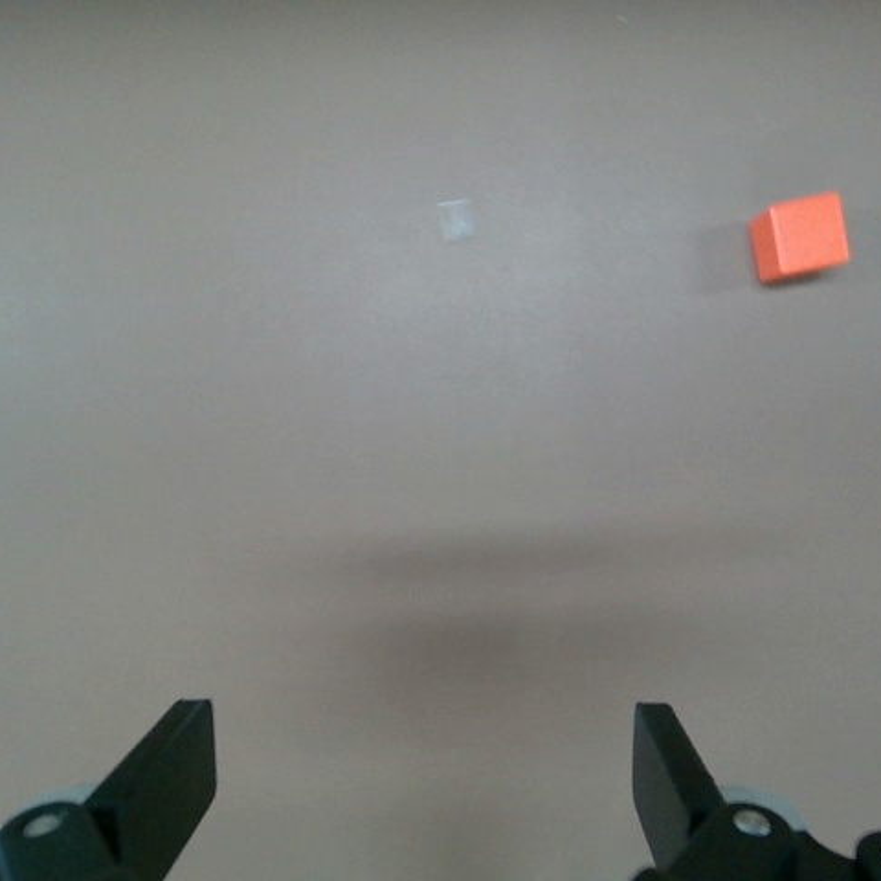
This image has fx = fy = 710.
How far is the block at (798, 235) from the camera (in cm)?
50.6
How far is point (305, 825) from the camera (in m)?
0.622
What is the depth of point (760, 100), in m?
0.541
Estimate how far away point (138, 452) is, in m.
0.599
